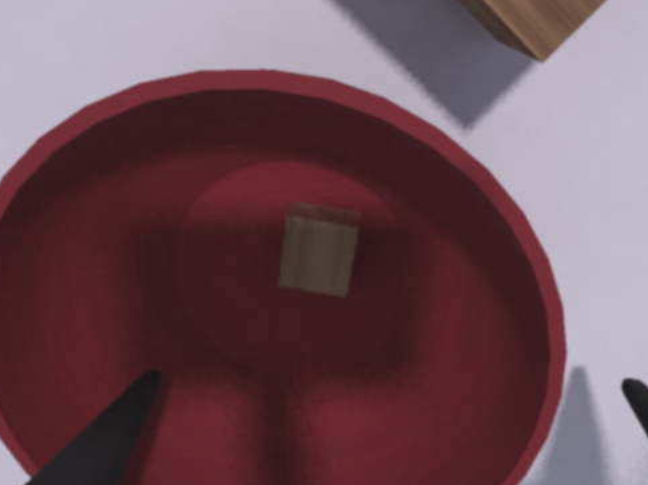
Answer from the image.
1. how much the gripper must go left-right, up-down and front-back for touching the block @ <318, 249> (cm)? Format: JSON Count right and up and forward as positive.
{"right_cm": -1.7, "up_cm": 2.8, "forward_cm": 1.3}
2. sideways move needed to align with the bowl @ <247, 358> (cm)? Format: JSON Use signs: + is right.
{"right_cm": -3.9}
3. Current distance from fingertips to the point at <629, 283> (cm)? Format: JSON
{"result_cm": 6.9}
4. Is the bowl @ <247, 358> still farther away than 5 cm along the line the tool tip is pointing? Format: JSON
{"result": false}
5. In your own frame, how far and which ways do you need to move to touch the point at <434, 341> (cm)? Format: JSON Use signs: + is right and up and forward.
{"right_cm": 1.1, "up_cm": 0.1, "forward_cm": 1.4}
